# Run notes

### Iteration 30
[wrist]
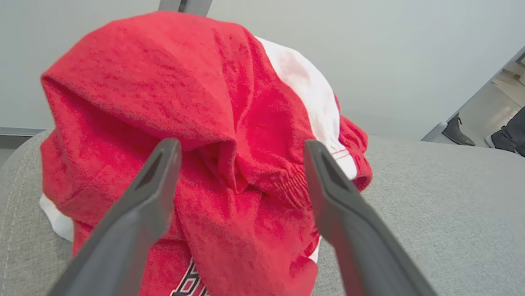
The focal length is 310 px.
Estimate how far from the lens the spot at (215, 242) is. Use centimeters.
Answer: About 15.2cm
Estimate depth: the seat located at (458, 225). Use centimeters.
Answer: About 40.1cm
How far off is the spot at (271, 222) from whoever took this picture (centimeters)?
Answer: About 16.5cm

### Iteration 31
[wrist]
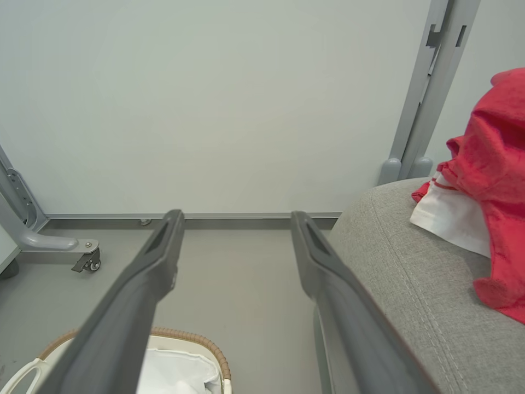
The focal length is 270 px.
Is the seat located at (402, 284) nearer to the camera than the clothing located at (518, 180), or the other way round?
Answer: The clothing
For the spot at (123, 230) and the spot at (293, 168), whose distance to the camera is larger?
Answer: The spot at (123, 230)
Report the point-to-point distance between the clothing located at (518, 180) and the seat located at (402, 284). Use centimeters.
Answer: About 12.5cm
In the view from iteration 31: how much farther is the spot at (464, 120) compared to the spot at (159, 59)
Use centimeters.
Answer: About 9.3cm
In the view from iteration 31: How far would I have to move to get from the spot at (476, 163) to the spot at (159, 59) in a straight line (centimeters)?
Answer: About 52.6cm

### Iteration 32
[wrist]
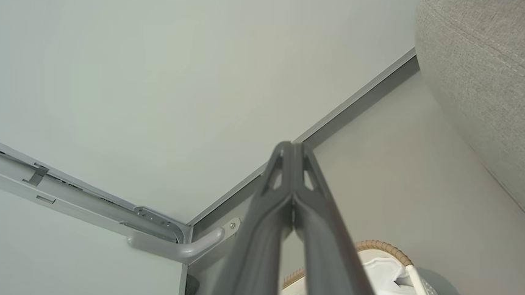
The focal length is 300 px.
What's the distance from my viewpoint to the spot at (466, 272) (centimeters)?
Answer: About 43.0cm
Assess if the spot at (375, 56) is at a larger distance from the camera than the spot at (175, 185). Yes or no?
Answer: No
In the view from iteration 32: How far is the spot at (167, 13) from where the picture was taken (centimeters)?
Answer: About 55.4cm
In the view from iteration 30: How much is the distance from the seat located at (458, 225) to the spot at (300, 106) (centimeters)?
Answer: About 33.1cm
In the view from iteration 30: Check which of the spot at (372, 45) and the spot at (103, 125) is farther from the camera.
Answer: The spot at (372, 45)
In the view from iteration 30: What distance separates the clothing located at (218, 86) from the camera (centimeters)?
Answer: About 14.4cm
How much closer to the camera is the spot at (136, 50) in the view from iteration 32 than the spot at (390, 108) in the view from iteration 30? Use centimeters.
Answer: 33.1cm
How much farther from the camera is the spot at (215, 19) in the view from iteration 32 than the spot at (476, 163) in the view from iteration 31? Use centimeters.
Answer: 33.8cm
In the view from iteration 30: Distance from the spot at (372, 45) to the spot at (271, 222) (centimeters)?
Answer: About 65.2cm
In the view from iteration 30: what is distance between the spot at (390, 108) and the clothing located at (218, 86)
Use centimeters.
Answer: About 87.6cm
